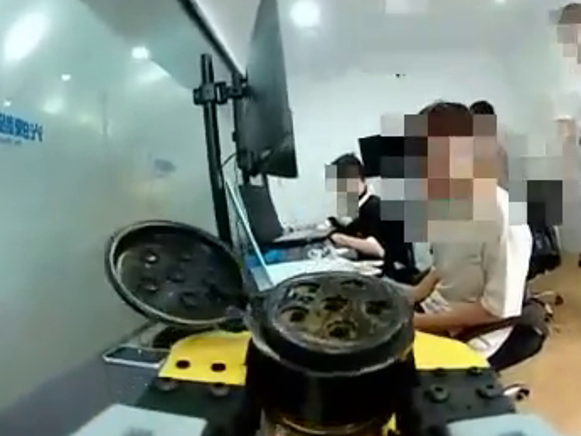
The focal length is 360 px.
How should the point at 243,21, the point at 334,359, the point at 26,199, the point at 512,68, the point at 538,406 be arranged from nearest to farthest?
the point at 334,359 → the point at 26,199 → the point at 538,406 → the point at 243,21 → the point at 512,68

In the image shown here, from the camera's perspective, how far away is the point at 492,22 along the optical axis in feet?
7.198

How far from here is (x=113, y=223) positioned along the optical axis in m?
0.979

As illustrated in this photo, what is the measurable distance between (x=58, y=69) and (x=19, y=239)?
442 mm

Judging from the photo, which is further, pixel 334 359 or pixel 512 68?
pixel 512 68

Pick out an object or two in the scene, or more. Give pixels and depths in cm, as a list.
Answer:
- pepper shaker (332, 381): 7.2 cm
- dark monitor (266, 86): 72.5 cm

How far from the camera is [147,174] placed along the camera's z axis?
4.050 feet

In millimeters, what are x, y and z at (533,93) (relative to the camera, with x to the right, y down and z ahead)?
(2171, -1075, 2508)

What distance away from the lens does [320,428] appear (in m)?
0.080

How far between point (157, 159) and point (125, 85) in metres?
0.336

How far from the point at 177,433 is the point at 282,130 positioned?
0.618m

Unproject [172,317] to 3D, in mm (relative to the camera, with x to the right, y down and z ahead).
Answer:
(-34, 29, 96)

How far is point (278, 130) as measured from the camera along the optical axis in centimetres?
65.9

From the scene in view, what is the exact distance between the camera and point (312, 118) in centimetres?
310.8

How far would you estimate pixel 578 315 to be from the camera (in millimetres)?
1662

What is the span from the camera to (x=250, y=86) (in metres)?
0.872

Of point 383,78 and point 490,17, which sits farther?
point 383,78

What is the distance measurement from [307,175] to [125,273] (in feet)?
10.098
